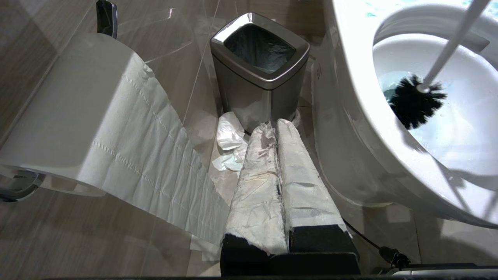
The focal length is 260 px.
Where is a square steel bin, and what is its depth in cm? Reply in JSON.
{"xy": [259, 73], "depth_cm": 60.1}
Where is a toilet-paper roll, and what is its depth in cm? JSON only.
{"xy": [78, 116], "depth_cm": 16.0}
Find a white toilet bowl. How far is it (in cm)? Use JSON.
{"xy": [349, 128], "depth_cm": 45.2}
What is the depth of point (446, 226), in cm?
76.6
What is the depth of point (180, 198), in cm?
31.1
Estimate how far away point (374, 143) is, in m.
0.390
